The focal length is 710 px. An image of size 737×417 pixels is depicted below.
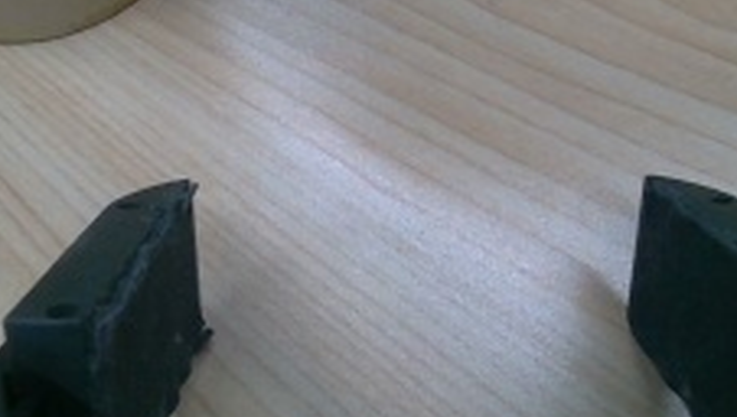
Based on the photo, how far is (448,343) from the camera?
105 millimetres

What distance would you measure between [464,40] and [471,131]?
0.021 m

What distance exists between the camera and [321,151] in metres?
0.120

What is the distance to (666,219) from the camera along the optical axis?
84mm

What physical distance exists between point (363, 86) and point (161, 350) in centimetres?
6.7

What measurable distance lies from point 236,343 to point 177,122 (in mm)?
42

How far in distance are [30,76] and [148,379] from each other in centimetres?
8.0

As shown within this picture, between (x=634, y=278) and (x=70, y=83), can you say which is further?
(x=70, y=83)

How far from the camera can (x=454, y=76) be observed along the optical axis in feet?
0.420

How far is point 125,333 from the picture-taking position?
0.212ft

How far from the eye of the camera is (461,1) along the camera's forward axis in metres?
0.137

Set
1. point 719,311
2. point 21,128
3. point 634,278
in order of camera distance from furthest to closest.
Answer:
point 21,128 → point 634,278 → point 719,311

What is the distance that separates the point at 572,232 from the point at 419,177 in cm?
2.6

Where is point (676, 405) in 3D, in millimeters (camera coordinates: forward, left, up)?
(101, -43, -28)

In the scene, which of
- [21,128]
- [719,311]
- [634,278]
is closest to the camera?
[719,311]

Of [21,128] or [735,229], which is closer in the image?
[735,229]

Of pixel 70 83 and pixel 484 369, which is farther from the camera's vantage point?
pixel 70 83

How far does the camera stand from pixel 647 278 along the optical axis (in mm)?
88

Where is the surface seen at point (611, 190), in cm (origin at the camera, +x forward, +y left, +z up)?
(11.7, -4.0, 0.3)

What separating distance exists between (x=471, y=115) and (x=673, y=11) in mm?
48

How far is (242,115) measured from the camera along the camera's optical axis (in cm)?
12.3

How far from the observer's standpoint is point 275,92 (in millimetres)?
126

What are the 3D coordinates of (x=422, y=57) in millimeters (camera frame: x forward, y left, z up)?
(130, -10, 28)
